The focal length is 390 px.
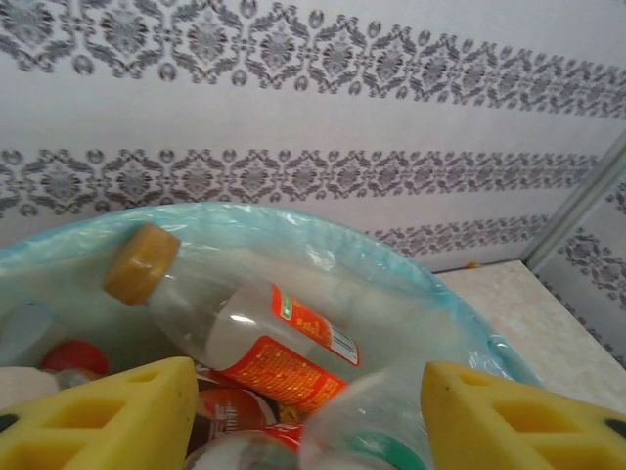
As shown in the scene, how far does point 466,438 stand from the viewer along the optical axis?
0.232 ft

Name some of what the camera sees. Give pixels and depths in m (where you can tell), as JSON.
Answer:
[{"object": "green-banded bottle", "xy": [377, 431]}, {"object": "red cap", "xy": [73, 357], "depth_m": 0.193}, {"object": "tan-capped bottle", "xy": [245, 334], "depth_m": 0.203}]

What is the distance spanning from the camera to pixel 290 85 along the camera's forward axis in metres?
0.36

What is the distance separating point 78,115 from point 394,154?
1.100ft

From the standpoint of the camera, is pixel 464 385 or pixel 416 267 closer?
pixel 464 385

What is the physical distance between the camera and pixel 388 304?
232 mm

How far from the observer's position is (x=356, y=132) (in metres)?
0.43

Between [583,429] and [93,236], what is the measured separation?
195mm

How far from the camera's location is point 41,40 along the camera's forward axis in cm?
26.3

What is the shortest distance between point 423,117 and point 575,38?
0.676 feet

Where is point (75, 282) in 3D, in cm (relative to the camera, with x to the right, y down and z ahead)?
(-11.4, 2.2, 18.9)

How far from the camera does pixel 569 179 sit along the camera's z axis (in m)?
0.67

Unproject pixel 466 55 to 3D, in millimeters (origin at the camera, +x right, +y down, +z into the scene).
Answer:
(171, -196, 409)

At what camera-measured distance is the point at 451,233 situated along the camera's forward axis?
650mm

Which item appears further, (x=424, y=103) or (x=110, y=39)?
(x=424, y=103)

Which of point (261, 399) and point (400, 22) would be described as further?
point (400, 22)

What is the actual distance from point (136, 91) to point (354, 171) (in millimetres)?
254

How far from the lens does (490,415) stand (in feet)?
0.21
